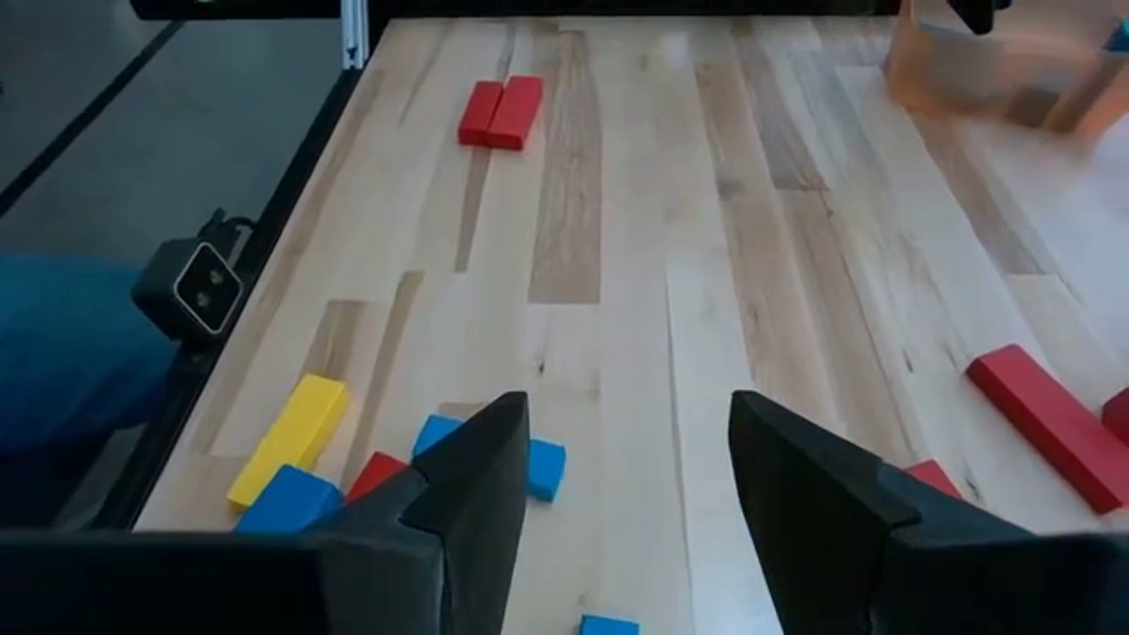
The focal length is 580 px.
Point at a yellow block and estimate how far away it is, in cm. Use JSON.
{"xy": [291, 443], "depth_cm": 29.3}
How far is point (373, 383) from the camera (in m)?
0.332
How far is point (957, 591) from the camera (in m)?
0.050
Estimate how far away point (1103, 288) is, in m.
0.366
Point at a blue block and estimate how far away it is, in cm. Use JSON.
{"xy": [300, 496], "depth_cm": 26.2}
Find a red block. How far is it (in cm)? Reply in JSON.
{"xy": [1080, 447], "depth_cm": 28.4}
